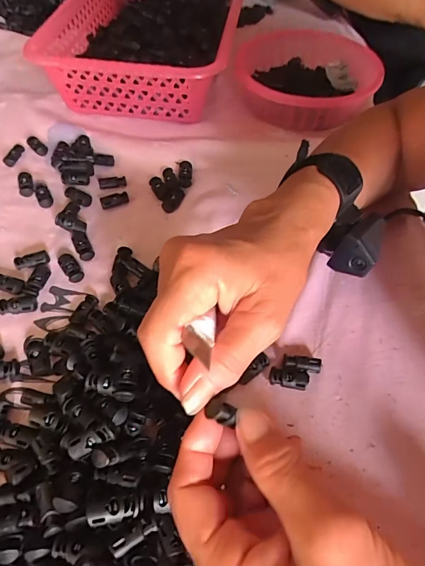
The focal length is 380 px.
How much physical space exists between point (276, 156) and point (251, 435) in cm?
31.5

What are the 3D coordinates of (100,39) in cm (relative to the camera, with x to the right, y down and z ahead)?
(-14.5, -31.5, 49.2)

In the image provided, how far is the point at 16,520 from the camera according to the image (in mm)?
205

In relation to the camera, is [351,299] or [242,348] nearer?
[242,348]

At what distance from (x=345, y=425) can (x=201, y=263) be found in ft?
0.528

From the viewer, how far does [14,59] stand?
20.82 inches

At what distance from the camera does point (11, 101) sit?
462 millimetres

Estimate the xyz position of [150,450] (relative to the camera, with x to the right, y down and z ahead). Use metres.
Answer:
(-0.039, 0.106, 0.240)

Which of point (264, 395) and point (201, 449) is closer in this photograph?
point (201, 449)

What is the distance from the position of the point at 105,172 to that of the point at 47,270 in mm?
138

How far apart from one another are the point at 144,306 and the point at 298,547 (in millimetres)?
183

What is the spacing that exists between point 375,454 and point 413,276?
158 millimetres

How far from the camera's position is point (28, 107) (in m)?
0.453

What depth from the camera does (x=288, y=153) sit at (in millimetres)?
411

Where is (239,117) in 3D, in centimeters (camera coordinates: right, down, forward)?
(3.2, -19.9, 45.7)

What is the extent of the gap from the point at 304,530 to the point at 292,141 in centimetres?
38.4

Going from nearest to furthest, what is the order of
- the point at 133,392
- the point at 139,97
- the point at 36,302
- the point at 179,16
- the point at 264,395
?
1. the point at 133,392
2. the point at 264,395
3. the point at 36,302
4. the point at 139,97
5. the point at 179,16

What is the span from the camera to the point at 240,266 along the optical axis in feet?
0.651

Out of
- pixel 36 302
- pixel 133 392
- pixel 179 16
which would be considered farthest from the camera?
pixel 179 16

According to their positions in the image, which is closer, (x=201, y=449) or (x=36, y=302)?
(x=201, y=449)

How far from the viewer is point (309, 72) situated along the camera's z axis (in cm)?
50.1

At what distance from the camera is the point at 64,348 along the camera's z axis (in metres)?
0.280

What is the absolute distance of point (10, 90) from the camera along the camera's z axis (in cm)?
47.9
